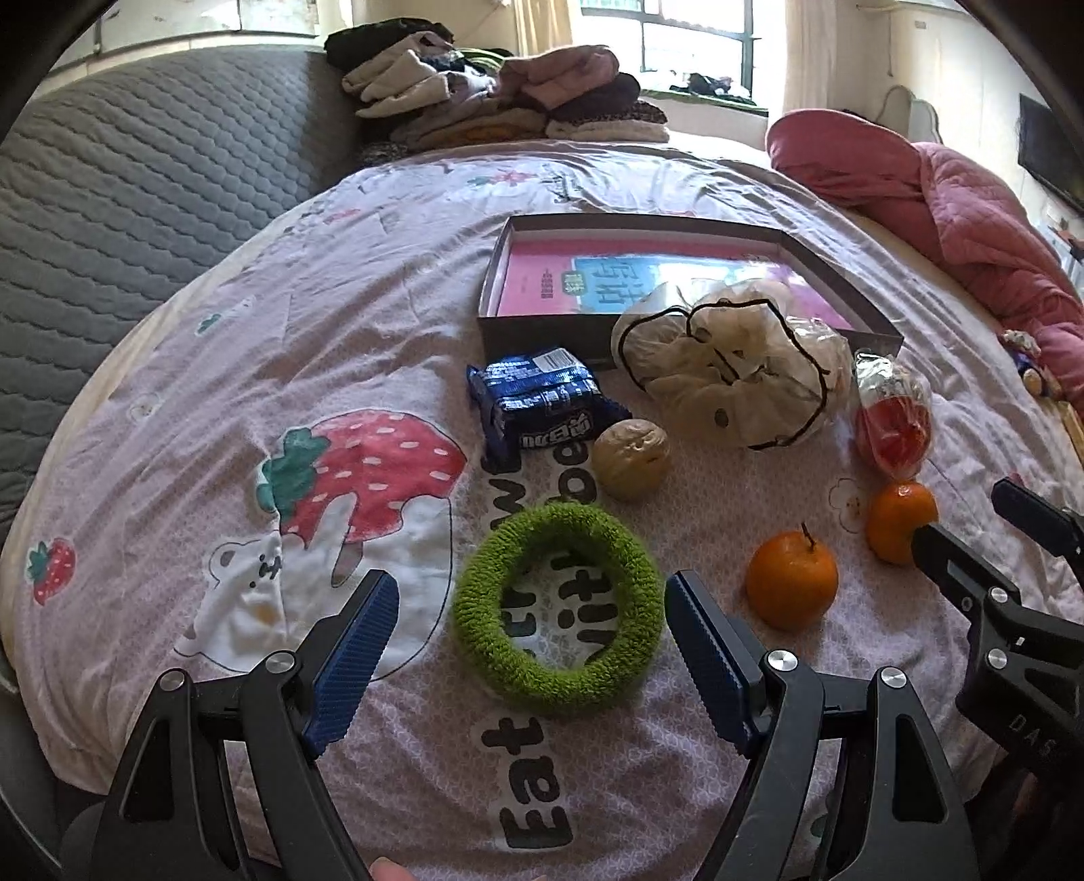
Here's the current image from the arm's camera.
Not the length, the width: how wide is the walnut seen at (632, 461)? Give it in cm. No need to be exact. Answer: About 3 centimetres.
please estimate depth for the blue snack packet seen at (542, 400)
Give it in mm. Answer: That's 182 millimetres.
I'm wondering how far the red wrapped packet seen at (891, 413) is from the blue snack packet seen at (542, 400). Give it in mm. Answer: It's about 175 millimetres.
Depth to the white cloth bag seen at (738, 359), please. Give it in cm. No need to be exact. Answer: About 18 centimetres.
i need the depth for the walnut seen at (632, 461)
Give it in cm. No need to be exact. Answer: 16 centimetres or so.
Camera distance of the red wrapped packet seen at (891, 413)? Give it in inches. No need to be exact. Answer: It's about 6 inches away.
